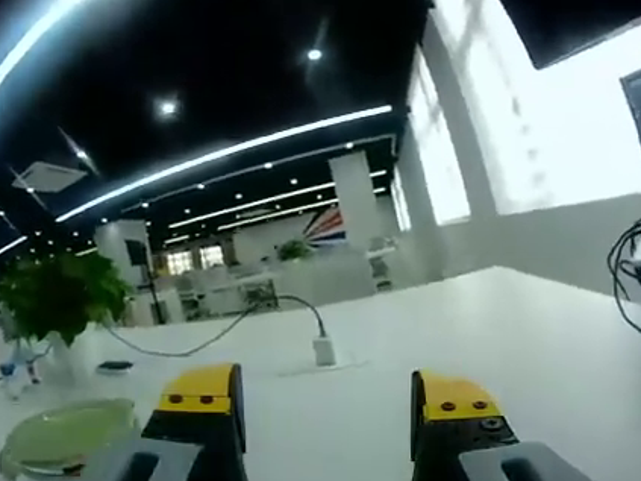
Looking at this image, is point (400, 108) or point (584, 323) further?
point (400, 108)

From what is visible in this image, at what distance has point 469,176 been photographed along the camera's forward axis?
2.331 meters

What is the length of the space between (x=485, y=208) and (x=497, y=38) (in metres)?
1.231

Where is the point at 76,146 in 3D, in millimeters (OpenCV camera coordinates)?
(-3047, -1086, 2986)

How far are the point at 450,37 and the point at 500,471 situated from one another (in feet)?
8.218

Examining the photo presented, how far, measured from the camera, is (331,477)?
235 mm

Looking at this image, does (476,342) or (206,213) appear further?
(206,213)

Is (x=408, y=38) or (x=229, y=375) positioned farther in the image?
(x=408, y=38)

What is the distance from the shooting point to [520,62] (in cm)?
111.7

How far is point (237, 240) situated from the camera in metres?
5.411

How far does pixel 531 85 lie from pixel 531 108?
0.114 meters

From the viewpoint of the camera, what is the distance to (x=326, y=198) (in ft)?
18.149

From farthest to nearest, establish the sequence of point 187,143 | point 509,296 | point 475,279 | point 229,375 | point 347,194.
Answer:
point 347,194, point 187,143, point 475,279, point 509,296, point 229,375

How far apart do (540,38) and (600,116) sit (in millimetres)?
659

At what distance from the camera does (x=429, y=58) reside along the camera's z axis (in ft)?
8.048

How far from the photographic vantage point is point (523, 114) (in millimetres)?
1265

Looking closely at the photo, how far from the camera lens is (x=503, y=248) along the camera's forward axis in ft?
6.210

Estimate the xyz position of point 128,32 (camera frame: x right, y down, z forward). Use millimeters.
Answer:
(-1607, -1633, 1839)

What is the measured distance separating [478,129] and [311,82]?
6.857 ft

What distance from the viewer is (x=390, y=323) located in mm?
709

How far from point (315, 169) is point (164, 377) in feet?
17.206

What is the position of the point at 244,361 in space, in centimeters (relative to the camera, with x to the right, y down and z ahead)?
(-16.5, 26.2, 64.3)

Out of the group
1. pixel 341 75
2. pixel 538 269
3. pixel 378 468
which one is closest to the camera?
pixel 378 468
